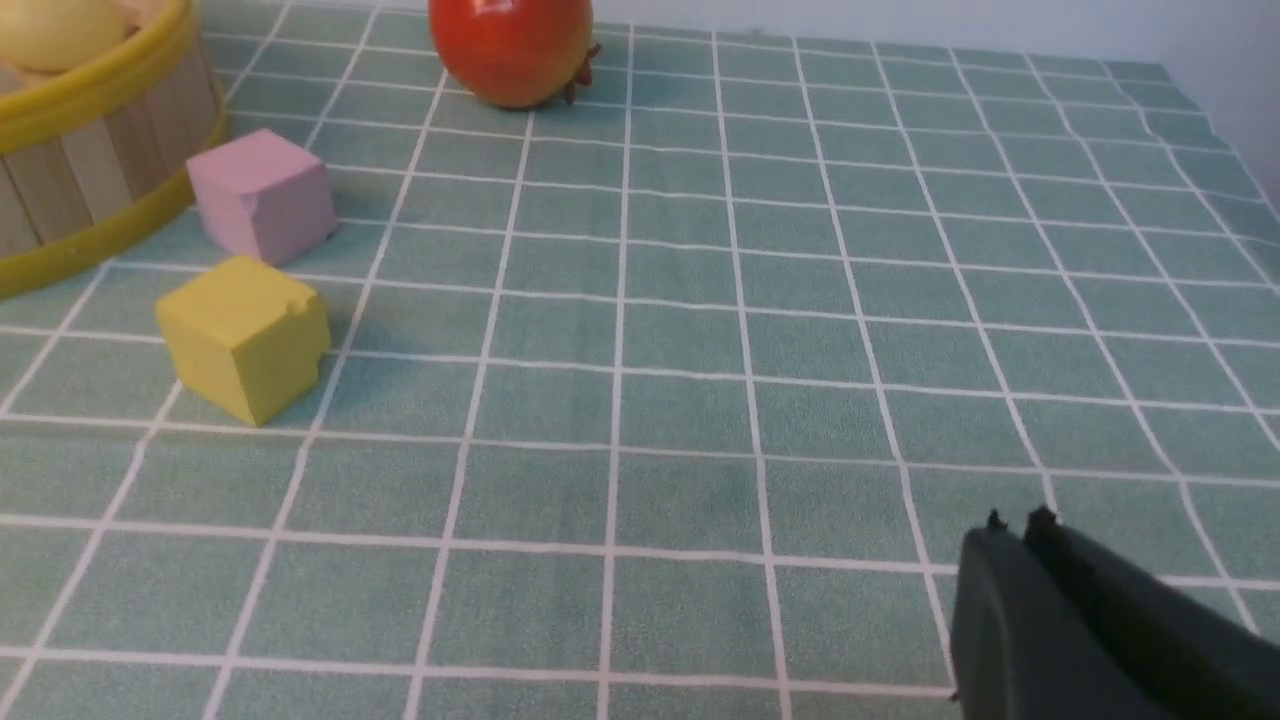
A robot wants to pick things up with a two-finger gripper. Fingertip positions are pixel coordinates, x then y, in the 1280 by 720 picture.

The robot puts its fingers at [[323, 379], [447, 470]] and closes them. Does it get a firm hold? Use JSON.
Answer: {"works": false, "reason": "finger_hits_object"}

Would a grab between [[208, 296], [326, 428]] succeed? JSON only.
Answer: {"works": true}

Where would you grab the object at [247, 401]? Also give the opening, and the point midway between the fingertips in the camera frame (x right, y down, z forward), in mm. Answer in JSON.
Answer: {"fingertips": [[157, 344], [308, 413]], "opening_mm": 62, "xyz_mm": [-137, 1, 291]}

